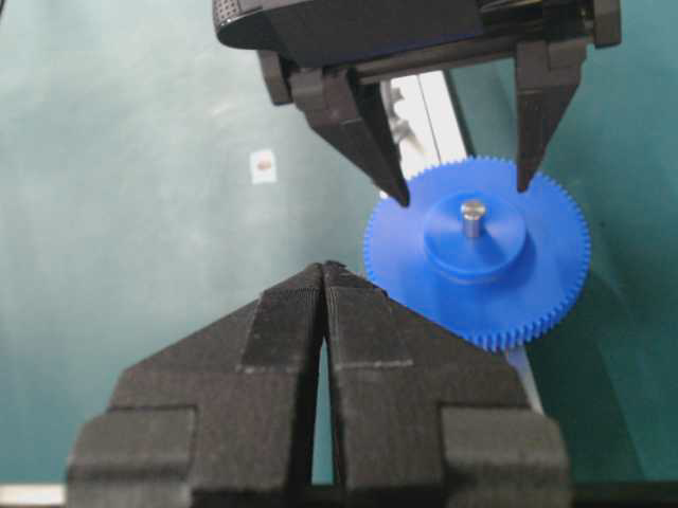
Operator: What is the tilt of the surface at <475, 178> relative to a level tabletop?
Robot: Around 2 deg.
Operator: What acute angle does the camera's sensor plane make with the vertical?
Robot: Around 55 deg.
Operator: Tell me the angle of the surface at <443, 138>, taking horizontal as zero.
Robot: Around 8 deg.
